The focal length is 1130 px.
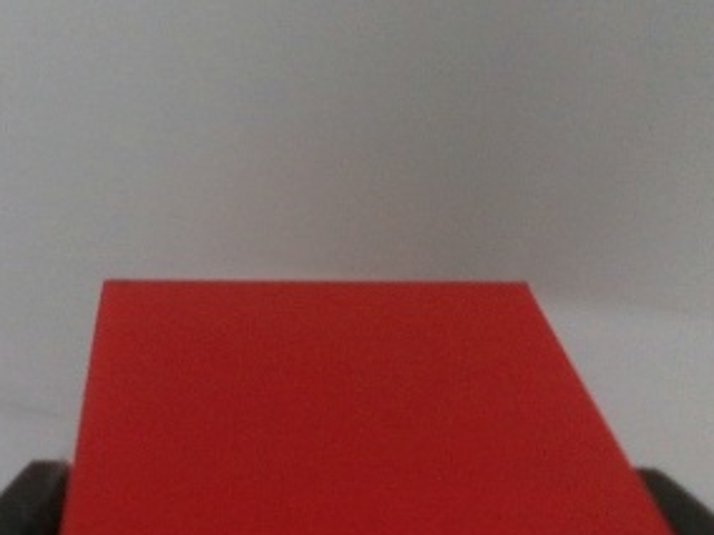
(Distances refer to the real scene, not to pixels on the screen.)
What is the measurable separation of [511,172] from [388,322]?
6.1 cm

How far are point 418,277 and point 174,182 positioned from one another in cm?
4.1

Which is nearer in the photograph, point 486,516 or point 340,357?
point 486,516

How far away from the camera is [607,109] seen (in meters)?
0.177

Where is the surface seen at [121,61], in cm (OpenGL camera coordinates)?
(-3.6, 3.1, -17.0)

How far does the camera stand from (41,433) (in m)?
0.179

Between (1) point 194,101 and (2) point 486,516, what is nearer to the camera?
(2) point 486,516

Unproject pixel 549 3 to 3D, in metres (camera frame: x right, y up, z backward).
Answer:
(0.029, 0.040, -0.173)

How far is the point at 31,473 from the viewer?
0.113m

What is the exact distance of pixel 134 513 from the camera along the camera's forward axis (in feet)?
0.294

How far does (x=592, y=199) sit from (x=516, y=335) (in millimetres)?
61

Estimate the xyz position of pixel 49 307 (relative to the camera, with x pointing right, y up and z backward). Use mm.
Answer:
(-48, -6, -176)

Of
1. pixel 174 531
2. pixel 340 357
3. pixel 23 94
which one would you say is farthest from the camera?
pixel 23 94

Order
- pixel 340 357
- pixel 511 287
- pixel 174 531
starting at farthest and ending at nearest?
pixel 511 287
pixel 340 357
pixel 174 531

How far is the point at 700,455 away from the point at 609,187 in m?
0.046

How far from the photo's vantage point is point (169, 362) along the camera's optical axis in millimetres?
111

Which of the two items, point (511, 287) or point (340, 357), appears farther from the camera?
point (511, 287)

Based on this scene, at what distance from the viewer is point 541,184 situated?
0.178 metres

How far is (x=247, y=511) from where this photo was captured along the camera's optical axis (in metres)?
0.090

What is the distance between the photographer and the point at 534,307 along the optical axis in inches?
5.13

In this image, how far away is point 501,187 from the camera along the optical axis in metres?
0.177

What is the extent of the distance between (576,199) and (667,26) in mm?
29
